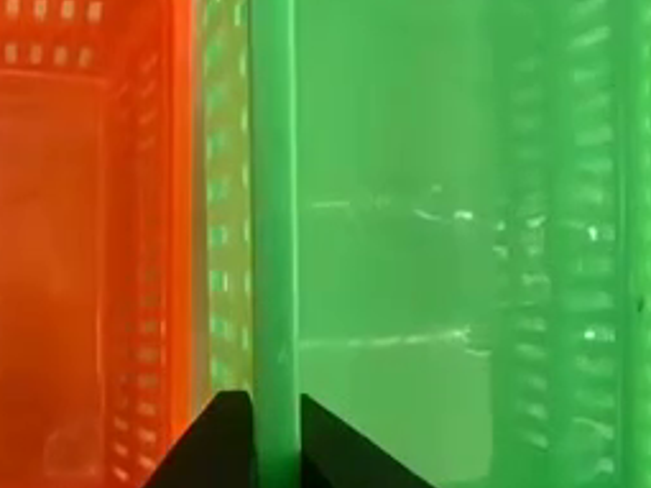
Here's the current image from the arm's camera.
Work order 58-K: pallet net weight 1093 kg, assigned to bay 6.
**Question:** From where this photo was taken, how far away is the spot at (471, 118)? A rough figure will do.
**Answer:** Estimated at 19 centimeters.

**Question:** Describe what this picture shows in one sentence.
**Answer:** A close-up from above shows an orange-red plastic basket beside a green one, with dark gripper fingers at the bottom edge.

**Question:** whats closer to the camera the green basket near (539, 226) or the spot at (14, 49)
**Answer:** That would be the green basket near (539, 226).

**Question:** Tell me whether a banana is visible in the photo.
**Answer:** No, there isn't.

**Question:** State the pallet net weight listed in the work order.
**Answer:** The pallet net weight is 1093 kg.

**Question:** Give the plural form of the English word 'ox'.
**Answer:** Oxen

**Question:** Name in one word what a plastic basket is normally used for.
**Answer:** Storage

